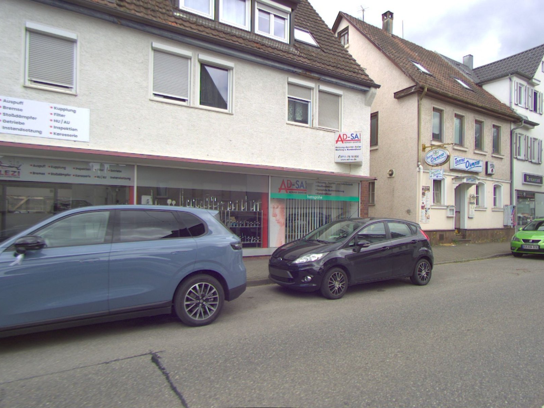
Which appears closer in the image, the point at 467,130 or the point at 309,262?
the point at 309,262

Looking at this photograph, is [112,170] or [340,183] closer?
[112,170]

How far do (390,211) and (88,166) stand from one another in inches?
475

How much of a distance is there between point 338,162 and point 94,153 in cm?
767

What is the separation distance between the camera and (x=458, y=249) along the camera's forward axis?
13.0 meters

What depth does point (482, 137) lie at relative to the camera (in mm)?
17043

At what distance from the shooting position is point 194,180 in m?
9.14

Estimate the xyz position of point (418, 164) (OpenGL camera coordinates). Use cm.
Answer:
(608, 156, -1403)

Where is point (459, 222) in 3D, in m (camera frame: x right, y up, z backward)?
(8.88, -0.84, -16.07)

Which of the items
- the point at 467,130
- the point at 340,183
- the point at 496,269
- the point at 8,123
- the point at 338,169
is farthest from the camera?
the point at 467,130

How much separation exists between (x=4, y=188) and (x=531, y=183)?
27.4 m

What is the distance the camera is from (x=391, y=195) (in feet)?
49.4

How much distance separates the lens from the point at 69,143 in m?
7.54

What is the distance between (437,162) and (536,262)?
560cm

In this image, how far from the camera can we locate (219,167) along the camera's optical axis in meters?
9.54

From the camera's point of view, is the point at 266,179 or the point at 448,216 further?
the point at 448,216

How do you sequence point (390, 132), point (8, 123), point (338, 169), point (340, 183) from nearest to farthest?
point (8, 123) → point (338, 169) → point (340, 183) → point (390, 132)

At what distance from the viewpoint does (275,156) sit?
10.5 metres

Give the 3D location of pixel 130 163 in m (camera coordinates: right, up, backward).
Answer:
(-3.56, 0.99, -8.34)

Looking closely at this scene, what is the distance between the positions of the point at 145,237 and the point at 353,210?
9354 millimetres

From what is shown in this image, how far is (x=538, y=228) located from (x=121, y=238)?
558 inches

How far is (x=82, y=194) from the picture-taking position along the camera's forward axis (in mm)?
11750

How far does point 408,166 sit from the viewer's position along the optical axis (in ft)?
47.0
